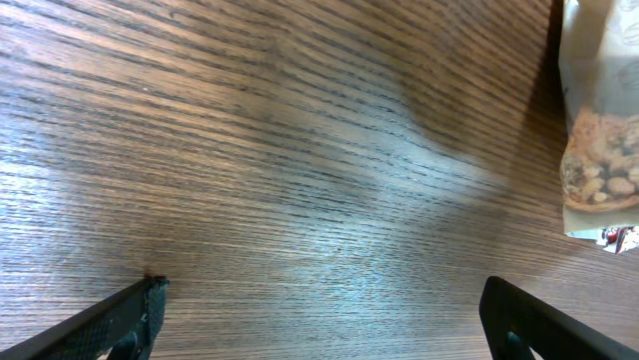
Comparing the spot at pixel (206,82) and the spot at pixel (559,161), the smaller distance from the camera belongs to the spot at pixel (206,82).
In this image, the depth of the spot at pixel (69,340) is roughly 6.3 centimeters.
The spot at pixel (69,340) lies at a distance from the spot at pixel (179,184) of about 4.0 centimeters.
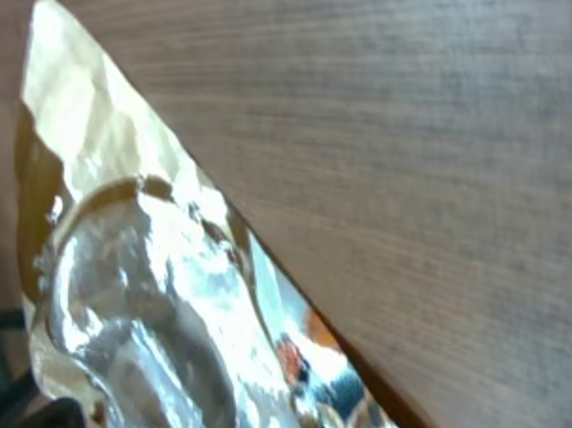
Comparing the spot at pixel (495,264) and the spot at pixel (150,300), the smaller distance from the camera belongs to the spot at pixel (495,264).
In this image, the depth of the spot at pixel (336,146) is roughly 12.2 centimeters.
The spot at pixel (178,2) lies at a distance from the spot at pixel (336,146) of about 6.2 centimeters.
